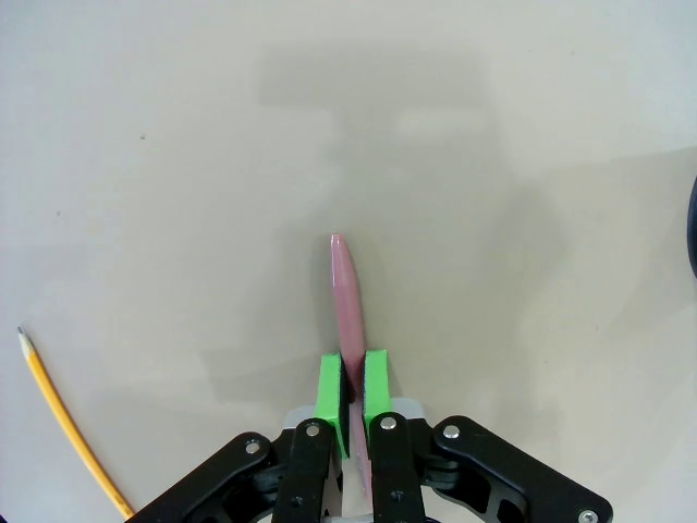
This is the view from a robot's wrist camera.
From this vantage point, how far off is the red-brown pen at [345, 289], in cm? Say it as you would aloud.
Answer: fourteen centimetres
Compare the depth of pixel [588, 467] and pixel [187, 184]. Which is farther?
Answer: pixel [588, 467]
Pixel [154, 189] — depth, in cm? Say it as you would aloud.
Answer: fourteen centimetres
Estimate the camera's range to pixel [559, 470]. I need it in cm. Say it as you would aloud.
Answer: eighteen centimetres
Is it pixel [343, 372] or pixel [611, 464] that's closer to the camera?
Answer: pixel [343, 372]
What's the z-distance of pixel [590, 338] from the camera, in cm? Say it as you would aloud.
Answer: sixteen centimetres
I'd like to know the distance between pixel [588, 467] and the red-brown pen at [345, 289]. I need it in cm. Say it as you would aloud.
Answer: eighteen centimetres
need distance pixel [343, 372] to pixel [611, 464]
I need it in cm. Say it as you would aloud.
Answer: eighteen centimetres
